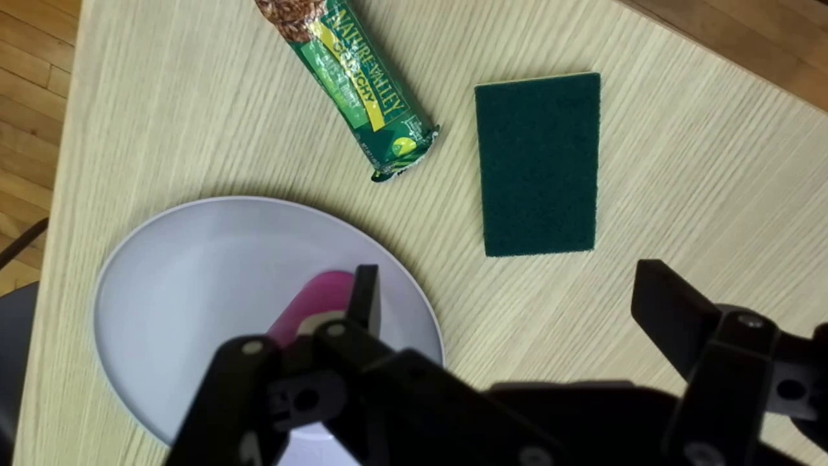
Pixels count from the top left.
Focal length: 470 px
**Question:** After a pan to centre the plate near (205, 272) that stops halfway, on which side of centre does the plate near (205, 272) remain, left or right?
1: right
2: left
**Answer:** 2

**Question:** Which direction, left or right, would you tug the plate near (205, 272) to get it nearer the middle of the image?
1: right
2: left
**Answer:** 1

